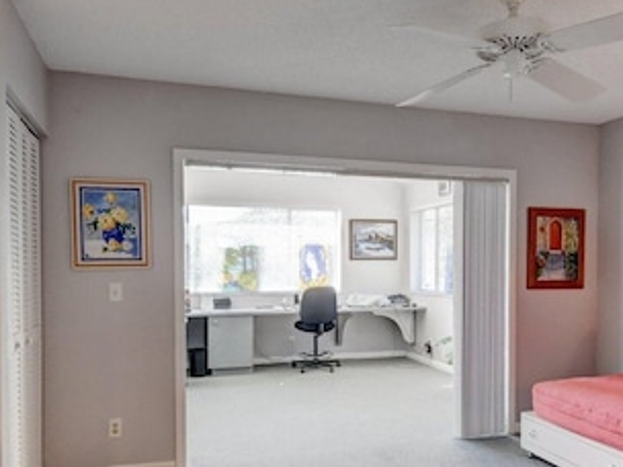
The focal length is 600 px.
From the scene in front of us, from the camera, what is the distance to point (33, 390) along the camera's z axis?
340cm

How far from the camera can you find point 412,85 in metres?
3.81

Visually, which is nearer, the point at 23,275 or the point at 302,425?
the point at 23,275

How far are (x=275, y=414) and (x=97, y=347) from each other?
1.96 meters

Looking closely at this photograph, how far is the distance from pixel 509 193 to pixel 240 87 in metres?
2.12

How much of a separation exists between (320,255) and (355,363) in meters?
1.51

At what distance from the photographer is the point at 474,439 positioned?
4.32m

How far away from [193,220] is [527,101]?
4.63 meters

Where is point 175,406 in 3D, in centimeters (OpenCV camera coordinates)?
(-84, 109, 379)

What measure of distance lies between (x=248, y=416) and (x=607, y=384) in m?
2.88

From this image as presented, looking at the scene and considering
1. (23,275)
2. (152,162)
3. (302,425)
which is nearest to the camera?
(23,275)

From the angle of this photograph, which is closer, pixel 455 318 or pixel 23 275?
pixel 23 275

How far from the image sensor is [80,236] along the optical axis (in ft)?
12.2

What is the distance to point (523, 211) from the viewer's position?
178 inches

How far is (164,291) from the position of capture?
12.5 ft

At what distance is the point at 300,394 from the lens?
5931 mm

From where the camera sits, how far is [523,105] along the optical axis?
4254mm

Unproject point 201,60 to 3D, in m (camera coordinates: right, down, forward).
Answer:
(-0.59, -0.94, 3.49)

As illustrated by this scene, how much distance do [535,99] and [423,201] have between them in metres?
3.87

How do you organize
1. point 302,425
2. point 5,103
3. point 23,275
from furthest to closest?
point 302,425 > point 23,275 > point 5,103

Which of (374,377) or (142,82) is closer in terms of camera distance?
(142,82)

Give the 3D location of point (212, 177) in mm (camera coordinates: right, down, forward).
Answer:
(-1180, -664, 7597)

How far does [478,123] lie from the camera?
4.49m
